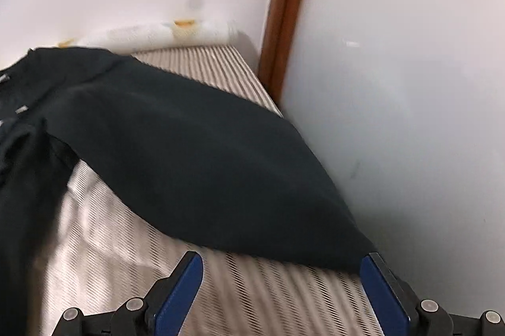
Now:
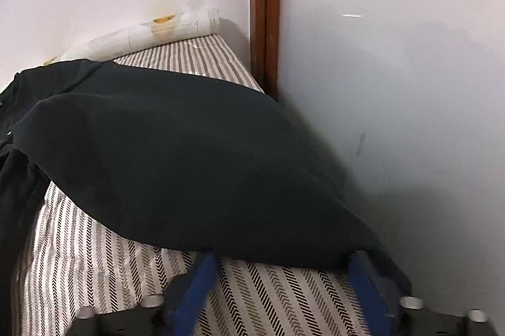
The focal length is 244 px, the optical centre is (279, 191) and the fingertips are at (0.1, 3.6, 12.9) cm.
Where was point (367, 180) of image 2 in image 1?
[359, 201]
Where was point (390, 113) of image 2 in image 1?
[385, 143]
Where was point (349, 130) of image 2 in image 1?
[346, 154]
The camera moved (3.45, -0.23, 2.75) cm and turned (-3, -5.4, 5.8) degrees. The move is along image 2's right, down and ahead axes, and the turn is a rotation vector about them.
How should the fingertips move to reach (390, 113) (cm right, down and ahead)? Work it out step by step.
In image 1: (385, 143)
Lens distortion: too large to triangulate
Depth ~ 25.4 cm
Right of the camera ~ 13.0 cm
Down from the camera ~ -9.1 cm
Offset = (right, down, depth) - fingertips = (13.0, -9.1, 25.4) - (0.1, 3.6, 12.9) = (12.9, -12.7, 12.5) cm
Between the fingers? no
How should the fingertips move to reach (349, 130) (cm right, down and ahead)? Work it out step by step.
In image 1: (346, 154)
Lens distortion: small
With the camera's turn undone = (346, 154) rotated by (3, 5.4, -5.8) degrees = (367, 131)
Shift in x = 367 - 349 = 18 px
Pixels from centre = 367 - 279 = 88 px
Depth = (focal length * move right - pixels from centre * move ahead) / shift = (244 * 3.45 - 88 * 2.75) / 18 = (841.8 - 242) / 18 = 599.8 / 18 = 33.3 cm
Right of the camera ~ 10.1 cm
Down from the camera ~ -8.8 cm
Offset = (right, down, depth) - fingertips = (10.1, -8.8, 33.3) - (0.1, 3.6, 12.9) = (10.0, -12.4, 20.4) cm
Between the fingers? no
